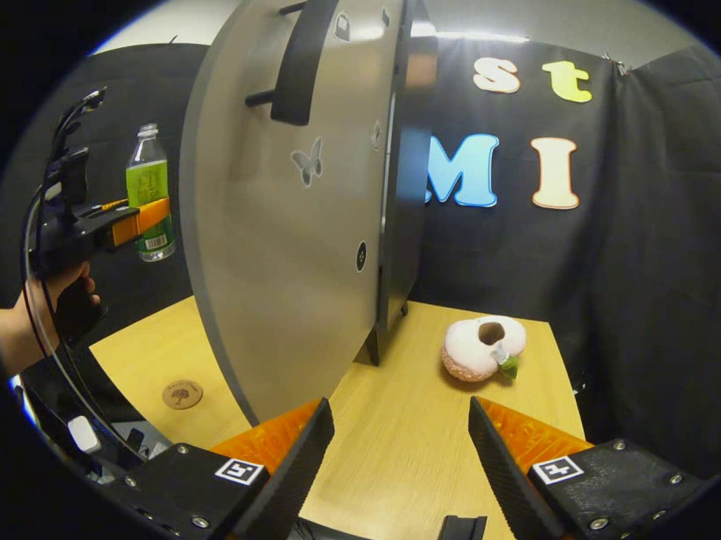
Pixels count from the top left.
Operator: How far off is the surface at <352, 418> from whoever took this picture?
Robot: Looks like 38.9 cm.
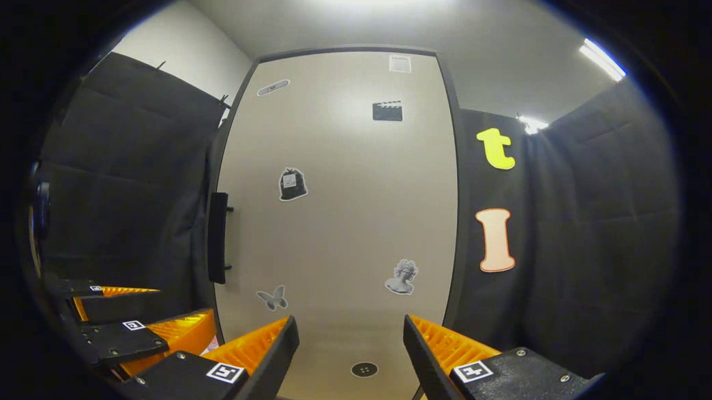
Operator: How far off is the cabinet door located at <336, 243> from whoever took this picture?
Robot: Looks like 28.2 cm.
